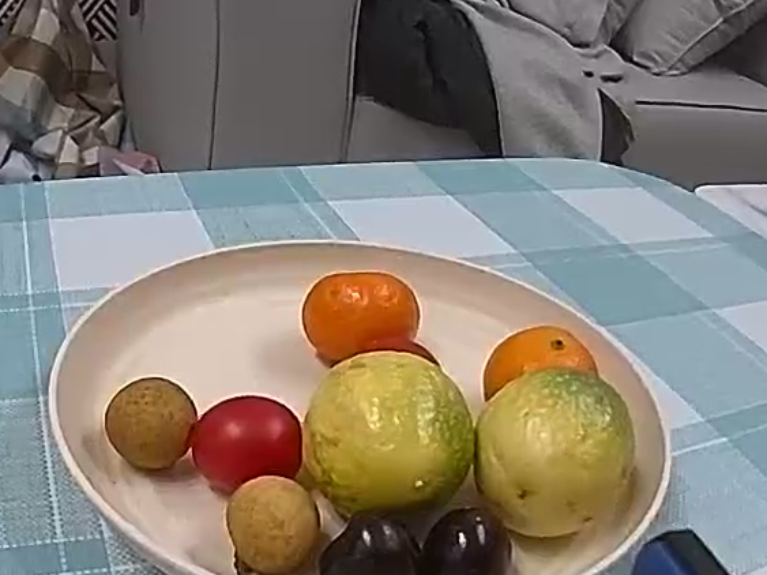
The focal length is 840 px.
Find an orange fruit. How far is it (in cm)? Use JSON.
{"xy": [540, 345], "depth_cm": 31.8}
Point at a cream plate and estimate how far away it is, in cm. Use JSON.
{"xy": [214, 320], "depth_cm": 37.7}
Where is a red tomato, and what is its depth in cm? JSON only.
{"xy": [244, 438], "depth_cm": 27.8}
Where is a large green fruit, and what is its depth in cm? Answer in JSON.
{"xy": [555, 438], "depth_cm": 25.3}
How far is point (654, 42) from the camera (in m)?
1.54
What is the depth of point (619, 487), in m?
0.25
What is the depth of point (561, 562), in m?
0.26
